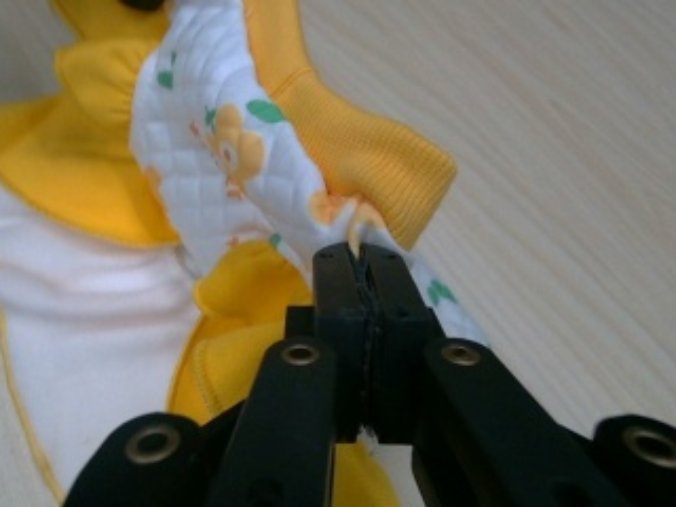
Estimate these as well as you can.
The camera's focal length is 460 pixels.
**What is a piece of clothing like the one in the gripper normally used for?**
It is worn to cover the body and keep it warm.

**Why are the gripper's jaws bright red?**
They aren't red; they're black.

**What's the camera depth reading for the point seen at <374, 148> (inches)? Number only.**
3.8

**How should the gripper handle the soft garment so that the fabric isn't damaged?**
Hold it with a gentle grip and lift it slowly so the fabric doesn't snag or stretch.

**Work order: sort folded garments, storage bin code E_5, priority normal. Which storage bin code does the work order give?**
The work order gives storage bin code E_5.

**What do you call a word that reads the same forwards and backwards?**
A palindrome.

